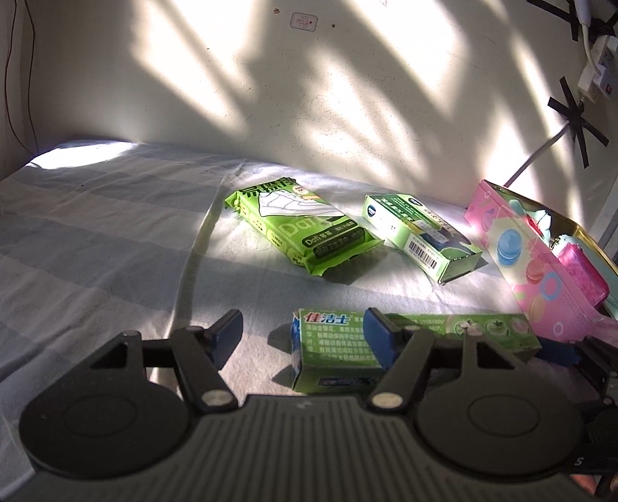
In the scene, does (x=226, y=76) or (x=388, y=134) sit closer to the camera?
(x=226, y=76)

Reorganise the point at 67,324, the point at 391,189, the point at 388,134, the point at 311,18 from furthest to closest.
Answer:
the point at 391,189 → the point at 388,134 → the point at 311,18 → the point at 67,324

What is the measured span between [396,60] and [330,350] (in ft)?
1.216

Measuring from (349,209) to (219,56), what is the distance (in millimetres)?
279

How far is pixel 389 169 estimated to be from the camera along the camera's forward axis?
0.421 meters

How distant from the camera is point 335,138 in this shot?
398 millimetres

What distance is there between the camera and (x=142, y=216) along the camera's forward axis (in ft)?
0.816

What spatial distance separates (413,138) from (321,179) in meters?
0.154

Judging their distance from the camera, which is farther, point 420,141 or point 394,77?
point 420,141

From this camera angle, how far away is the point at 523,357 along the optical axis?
16.2 centimetres

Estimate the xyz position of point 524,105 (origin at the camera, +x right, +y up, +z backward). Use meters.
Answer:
(0.361, 0.231, -0.318)

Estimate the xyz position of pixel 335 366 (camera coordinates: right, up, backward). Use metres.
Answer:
(0.017, -0.059, -0.136)

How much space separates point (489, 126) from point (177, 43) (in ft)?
1.594

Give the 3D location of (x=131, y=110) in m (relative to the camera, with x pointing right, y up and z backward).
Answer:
(-0.275, 0.224, -0.371)

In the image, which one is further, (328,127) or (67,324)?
(328,127)

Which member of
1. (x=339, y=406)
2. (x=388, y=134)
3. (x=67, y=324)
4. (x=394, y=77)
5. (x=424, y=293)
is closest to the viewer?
(x=339, y=406)

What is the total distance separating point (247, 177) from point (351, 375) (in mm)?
283

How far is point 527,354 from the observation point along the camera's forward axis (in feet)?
0.529

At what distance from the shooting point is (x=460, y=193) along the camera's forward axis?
433 mm

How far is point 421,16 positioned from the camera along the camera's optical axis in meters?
0.269

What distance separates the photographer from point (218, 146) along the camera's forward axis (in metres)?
0.413

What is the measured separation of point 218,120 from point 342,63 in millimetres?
195

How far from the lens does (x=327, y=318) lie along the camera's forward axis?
159 millimetres
